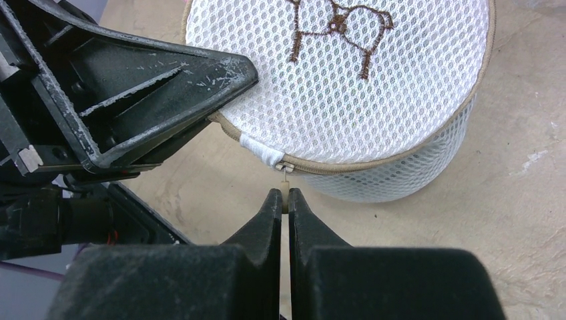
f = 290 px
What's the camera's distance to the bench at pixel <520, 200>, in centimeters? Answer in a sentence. The range from the camera to the bench at pixel <520, 200> is 22.3 cm.
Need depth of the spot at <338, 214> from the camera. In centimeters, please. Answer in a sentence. Looking through the camera, the spot at <338, 214> is about 28.6 cm away.
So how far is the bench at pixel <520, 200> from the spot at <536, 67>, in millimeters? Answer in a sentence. The estimated distance from the spot at <536, 67> to the bench at pixel <520, 200> is 107 mm.
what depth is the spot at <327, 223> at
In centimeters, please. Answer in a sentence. The camera is separated from the spot at <327, 223> by 29.0 cm.
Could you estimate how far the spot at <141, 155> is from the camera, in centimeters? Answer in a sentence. From where the picture was taken, the spot at <141, 155> is about 13.8 cm away.
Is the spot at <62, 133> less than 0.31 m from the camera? yep
